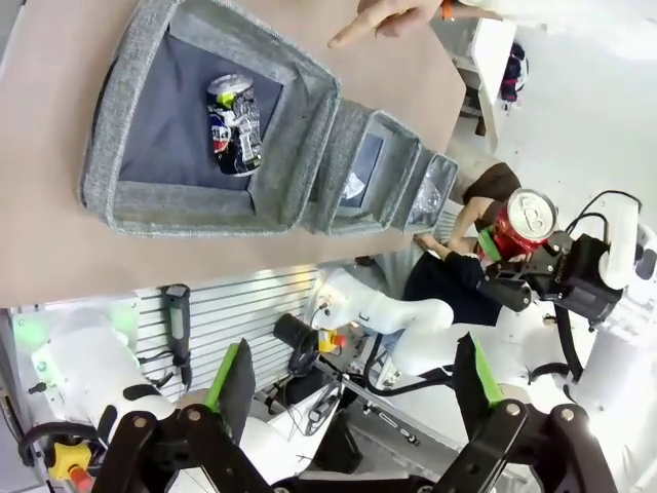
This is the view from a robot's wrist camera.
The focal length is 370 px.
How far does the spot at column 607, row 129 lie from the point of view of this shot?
281.6 centimetres
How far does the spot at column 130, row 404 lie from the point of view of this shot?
38.8 centimetres
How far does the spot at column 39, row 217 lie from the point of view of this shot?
27.5 centimetres
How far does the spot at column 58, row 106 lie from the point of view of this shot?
24.9 centimetres
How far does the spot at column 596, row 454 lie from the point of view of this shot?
7.0 centimetres
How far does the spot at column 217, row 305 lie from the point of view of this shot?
78.6 centimetres
